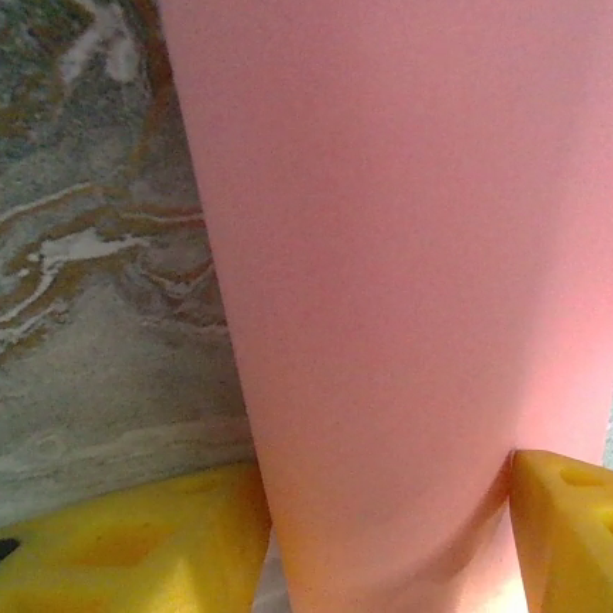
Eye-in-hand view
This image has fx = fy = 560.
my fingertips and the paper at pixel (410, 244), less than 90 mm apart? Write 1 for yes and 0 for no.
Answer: 1
